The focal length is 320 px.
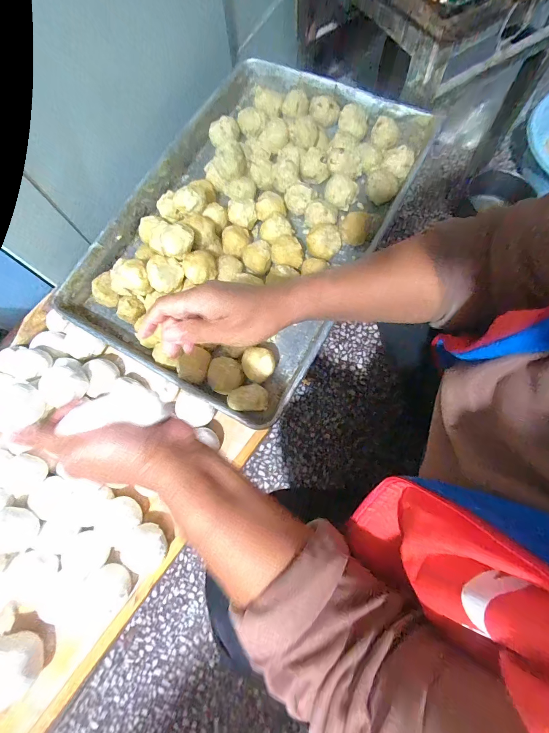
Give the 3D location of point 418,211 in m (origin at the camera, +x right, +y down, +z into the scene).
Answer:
(0.388, -0.417, 0.864)

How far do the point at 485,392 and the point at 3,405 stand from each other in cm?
59.4

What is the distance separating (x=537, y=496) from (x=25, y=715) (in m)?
0.605

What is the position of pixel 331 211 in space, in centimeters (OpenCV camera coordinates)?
(9.0, -24.5, 50.6)

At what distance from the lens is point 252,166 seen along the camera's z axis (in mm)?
541

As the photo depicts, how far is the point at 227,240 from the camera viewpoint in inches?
20.14

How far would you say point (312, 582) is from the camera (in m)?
0.220

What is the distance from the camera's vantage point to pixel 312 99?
1.897ft

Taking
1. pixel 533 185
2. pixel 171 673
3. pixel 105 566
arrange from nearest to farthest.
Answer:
pixel 105 566 < pixel 171 673 < pixel 533 185

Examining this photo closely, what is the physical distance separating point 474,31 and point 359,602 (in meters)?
0.762

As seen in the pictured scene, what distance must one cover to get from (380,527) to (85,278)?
538 mm

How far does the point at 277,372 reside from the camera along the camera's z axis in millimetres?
475

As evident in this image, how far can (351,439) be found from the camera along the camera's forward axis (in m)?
0.708

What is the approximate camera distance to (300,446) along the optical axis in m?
0.703

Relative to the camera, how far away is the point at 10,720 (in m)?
0.385

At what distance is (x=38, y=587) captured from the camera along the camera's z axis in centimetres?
40.2

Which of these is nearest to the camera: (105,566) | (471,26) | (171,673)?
(105,566)

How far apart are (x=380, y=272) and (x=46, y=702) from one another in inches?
25.05

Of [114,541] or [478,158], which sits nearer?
[114,541]

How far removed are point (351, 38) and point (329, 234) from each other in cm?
61.5

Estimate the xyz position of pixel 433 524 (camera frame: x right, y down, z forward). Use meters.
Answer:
(0.099, 0.097, 0.199)

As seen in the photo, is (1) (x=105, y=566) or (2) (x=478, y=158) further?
(2) (x=478, y=158)

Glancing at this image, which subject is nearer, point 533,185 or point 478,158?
point 533,185
